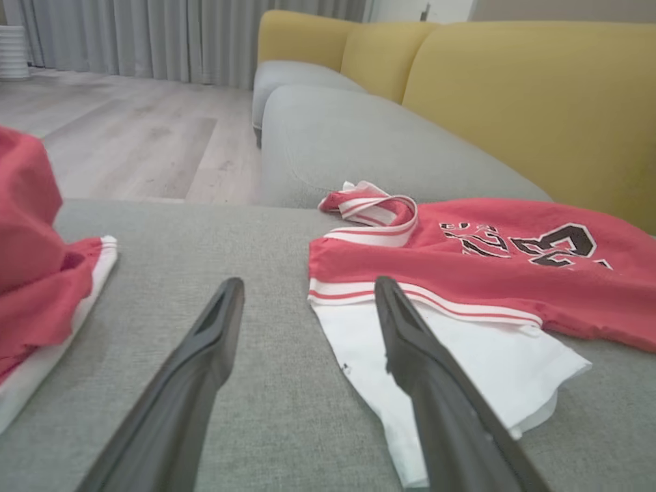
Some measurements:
Prompt: Is the distance from the camera to the spot at pixel <333, 78> smaller than the distance from the camera to the spot at pixel <311, 337>? Yes or no?
Response: no

Prompt: Is the distance from the camera to the spot at pixel <45, 83> smaller than the distance from the camera to the spot at pixel <505, 31>? Yes or no?
Response: no

Prompt: Is the distance from the camera to the spot at pixel <30, 91> smaller than the distance from the camera to the spot at pixel <70, 408>? Yes or no?
Response: no

